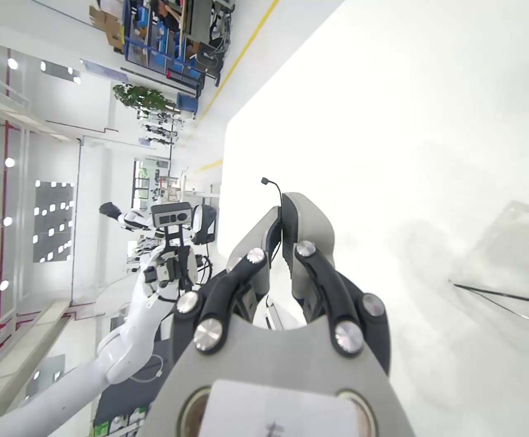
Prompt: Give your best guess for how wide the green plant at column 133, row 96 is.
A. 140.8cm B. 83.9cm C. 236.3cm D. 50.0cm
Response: D

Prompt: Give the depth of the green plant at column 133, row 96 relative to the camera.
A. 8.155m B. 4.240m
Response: B

